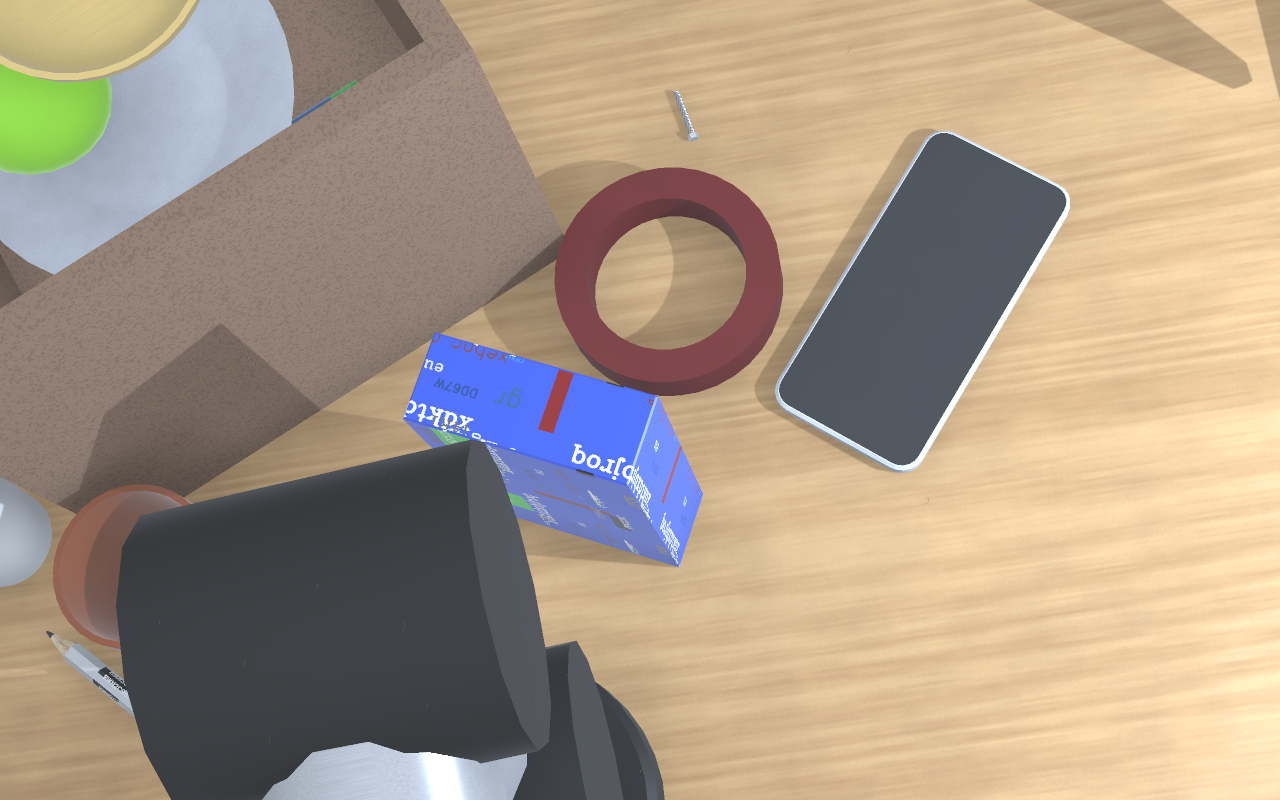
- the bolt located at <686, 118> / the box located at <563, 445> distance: 11 inches
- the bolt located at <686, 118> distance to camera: 35 inches
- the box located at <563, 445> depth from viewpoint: 27 inches
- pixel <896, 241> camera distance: 34 inches
